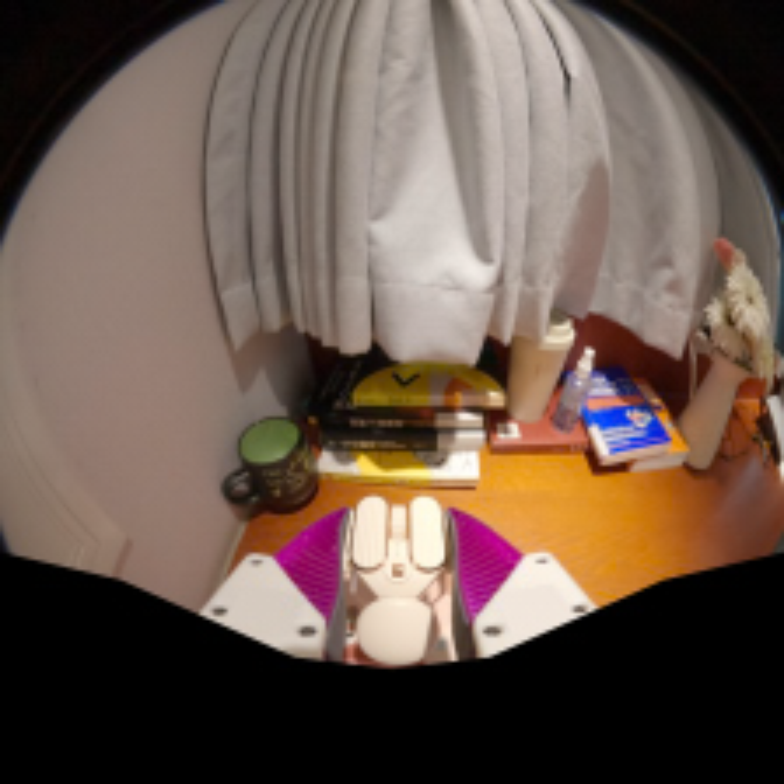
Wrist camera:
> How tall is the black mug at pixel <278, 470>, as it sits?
~9.9 centimetres
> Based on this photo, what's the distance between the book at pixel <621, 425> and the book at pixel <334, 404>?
~43.7 centimetres
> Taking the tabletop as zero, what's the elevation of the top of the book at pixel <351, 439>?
~5.4 centimetres
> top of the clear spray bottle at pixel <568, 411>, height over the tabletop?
~14.8 centimetres
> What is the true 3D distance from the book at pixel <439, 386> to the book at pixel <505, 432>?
~12.3 centimetres
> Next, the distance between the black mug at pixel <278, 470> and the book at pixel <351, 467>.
~11.2 centimetres
